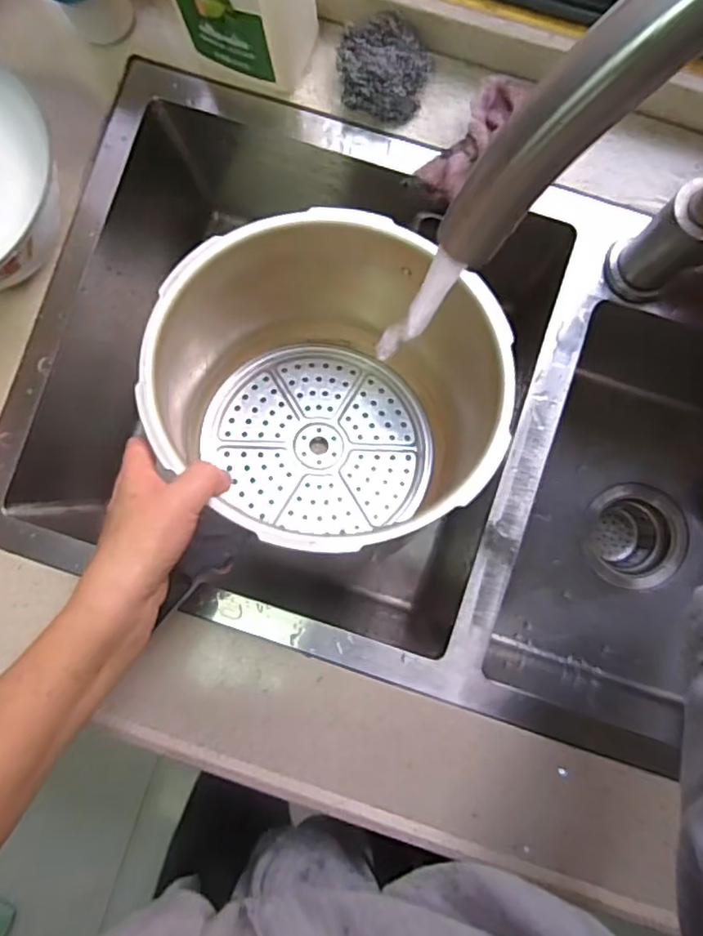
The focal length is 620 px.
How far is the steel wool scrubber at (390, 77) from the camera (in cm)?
49.5
